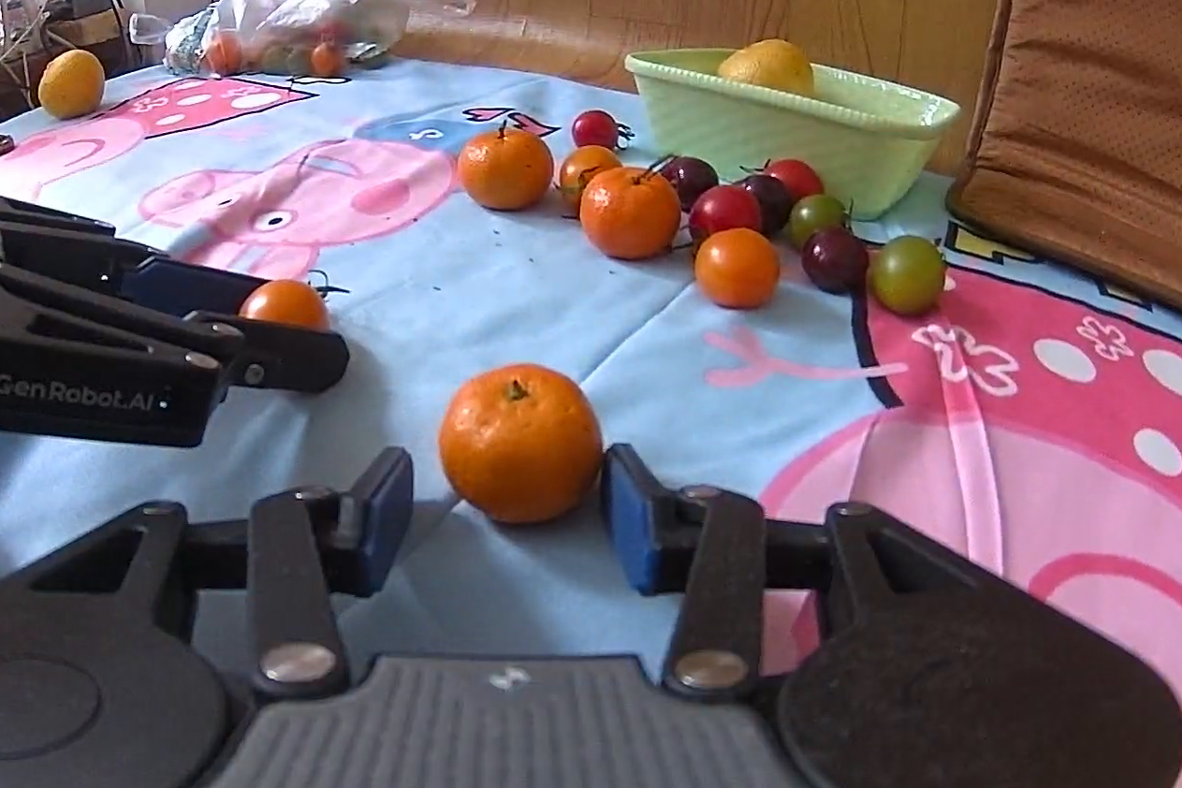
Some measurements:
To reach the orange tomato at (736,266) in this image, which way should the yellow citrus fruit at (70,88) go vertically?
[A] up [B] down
B
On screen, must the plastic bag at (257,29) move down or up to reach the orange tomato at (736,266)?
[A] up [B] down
B
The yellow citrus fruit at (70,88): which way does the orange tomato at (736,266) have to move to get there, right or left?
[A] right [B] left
B
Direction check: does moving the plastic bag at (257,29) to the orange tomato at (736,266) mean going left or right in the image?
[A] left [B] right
B
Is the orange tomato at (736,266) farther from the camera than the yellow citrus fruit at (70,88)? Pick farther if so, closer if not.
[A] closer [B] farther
A
